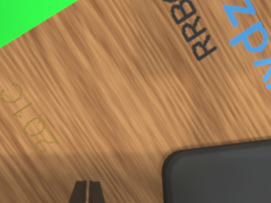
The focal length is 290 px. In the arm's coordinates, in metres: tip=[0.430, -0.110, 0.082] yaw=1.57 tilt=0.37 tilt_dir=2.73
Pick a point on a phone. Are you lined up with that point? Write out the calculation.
Phone: at (246, 194)
Spot straight below the gripper: (85, 186)
Error right in the picture ≈ 0.073 m
Error up in the picture ≈ -0.002 m
Picture right, in the arm's axes = (cos(yaw), sin(yaw)) = (cos(1.57), sin(1.57)) = (0.001, 1.000)
Picture up, in the arm's axes = (-sin(yaw), cos(yaw)) = (-1.000, 0.001)
Move = error right · picture right + error up · picture up = 0.073 · (0.001, 1.000) + (-0.002) · (-1.000, 0.001) = (0.002, 0.073) m
New position = tip + move = (0.430, -0.110) + (0.002, 0.073) = (0.432, -0.037) m
Distance to move = √(0.002² + 0.073²) = 0.073 m
Lined up (within 0.02 m)? 0.073 ≥ 0.02, so no
